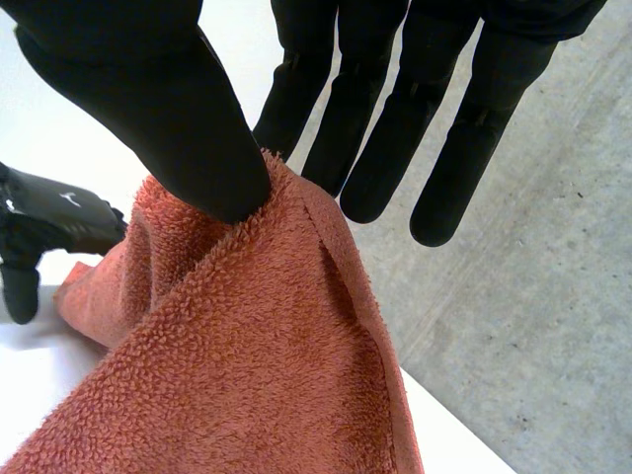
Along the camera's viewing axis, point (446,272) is 0.721 meters out.
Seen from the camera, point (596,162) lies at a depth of 0.601 meters.
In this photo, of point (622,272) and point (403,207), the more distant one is point (403,207).
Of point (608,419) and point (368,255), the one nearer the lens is point (608,419).
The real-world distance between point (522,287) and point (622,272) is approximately 0.136 meters.
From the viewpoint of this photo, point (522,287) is 0.646 meters away.
